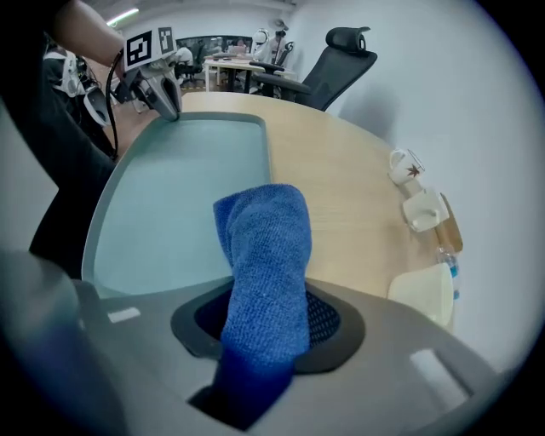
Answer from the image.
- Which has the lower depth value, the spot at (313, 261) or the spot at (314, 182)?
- The spot at (313, 261).
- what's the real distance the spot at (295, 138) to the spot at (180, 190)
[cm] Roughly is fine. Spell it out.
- Twenty-three centimetres.
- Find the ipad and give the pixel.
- Ipad not found.
